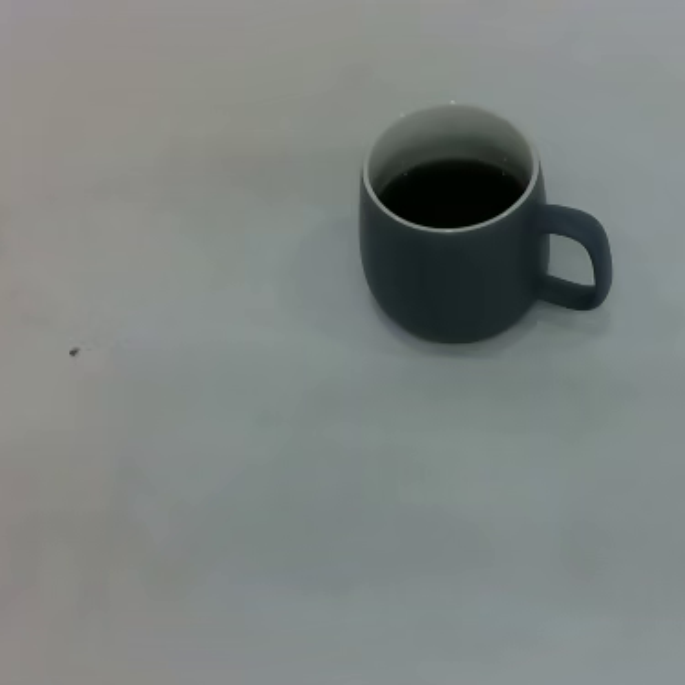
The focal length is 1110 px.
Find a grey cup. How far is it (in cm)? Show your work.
Pixel: (442, 284)
Edge pixels: (443, 106), (507, 329)
Apparent size = sqrt((507 - 443)^2 + (329 - 106)^2) = 232 px
Physical size: about 11.3 cm
Depth = focal length * physical size / apparent size = 1110 * 11.3 / 232 = 54.1 cm
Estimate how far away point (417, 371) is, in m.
0.565
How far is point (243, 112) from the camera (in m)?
0.651
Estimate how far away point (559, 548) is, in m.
0.518
